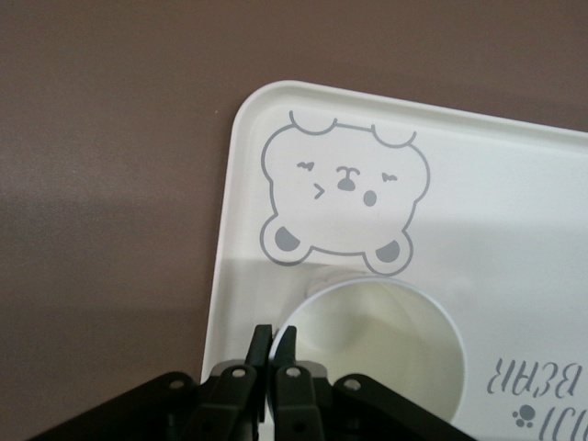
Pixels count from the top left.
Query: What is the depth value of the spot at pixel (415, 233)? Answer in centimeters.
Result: Roughly 22.1 centimeters
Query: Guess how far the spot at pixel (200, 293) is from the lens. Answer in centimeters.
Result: Roughly 20.9 centimeters
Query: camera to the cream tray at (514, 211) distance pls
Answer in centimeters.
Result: Roughly 22.9 centimeters
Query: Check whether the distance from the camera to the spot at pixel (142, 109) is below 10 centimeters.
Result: No
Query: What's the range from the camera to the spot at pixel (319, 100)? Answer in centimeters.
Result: Roughly 20.9 centimeters
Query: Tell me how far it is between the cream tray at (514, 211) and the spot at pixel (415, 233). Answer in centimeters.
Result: Roughly 6.9 centimeters
